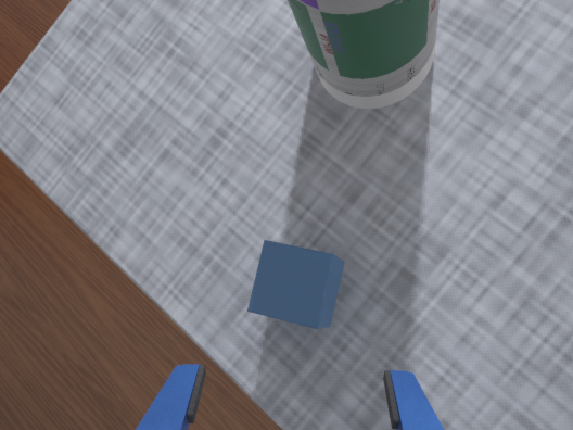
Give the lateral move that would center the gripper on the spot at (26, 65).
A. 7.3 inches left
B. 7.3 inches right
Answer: A
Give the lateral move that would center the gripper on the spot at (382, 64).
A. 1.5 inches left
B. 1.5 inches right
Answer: B
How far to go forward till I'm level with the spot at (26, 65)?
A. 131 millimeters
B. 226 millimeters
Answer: B
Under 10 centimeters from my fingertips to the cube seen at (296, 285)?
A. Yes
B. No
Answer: A
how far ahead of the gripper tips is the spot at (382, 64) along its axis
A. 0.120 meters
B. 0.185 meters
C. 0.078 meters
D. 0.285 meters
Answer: A
